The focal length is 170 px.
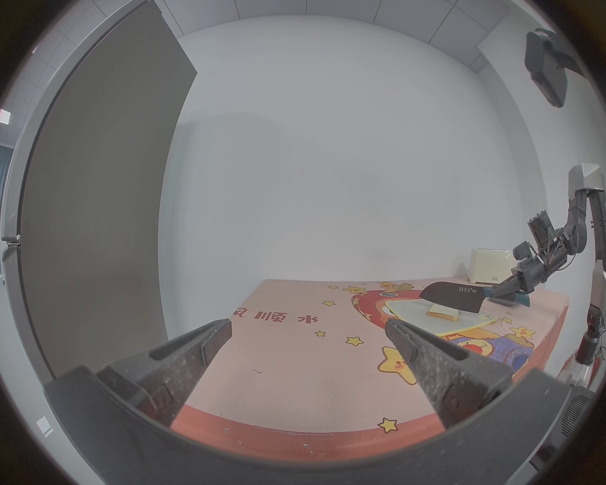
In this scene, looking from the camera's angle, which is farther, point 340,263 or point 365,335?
point 340,263

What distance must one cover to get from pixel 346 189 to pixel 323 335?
1.896 feet

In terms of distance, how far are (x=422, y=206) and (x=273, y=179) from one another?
70.5 centimetres

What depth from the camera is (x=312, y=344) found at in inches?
9.67

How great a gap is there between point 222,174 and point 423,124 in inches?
43.54

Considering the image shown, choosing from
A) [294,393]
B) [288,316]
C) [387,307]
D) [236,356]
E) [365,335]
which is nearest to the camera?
[294,393]

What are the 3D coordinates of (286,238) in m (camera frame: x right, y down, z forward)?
(-0.065, -0.014, 0.669)

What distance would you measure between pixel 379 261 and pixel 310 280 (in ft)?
1.019

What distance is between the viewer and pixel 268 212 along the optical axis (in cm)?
66.7

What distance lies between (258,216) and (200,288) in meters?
0.423

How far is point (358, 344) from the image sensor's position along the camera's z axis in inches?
9.53

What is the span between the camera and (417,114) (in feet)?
2.186

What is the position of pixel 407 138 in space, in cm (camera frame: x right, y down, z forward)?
(54.1, -53.3, 66.8)

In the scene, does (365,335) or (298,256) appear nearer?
(365,335)

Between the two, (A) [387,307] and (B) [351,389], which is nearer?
(B) [351,389]

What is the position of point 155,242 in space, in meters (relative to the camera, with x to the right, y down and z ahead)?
(-0.511, 0.003, 0.455)

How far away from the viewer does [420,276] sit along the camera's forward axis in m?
0.676

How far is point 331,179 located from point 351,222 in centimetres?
20.1

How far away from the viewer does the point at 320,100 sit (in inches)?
26.18

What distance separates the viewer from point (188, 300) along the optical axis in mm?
662

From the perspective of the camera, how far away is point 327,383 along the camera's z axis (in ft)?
0.528

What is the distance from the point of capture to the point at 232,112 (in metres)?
0.661

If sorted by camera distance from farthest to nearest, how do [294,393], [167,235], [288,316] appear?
[167,235]
[288,316]
[294,393]
